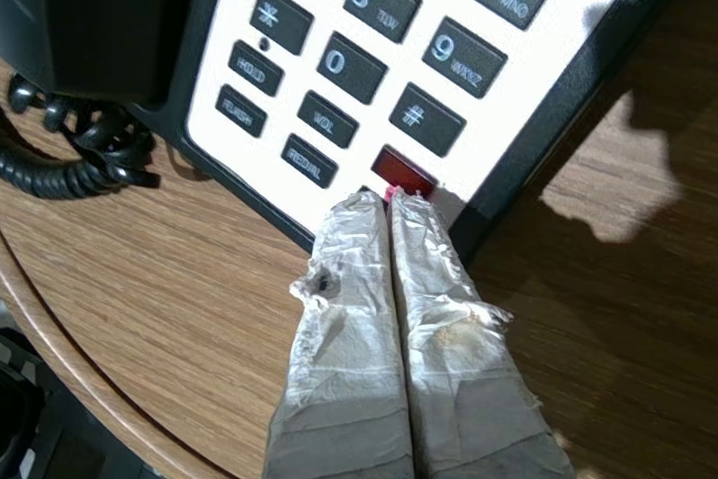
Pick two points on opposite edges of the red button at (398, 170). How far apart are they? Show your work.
Physical size ≈ 1.4 cm
Edges: (378, 156), (430, 194)
Apparent size = √((430 − 378)² + (194 − 156)²) = 64 px
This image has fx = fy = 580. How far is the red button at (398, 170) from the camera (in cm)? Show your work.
Depth = focal length × physical size ÷ apparent size = 580 × 1.4 ÷ 64 = 12.7 cm
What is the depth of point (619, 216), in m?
0.13
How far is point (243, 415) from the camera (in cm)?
21.8
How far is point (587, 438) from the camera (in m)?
0.15
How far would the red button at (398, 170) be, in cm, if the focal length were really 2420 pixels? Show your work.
Depth = focal length × physical size ÷ apparent size = 2420 × 1.4 ÷ 64 = 52.9 cm
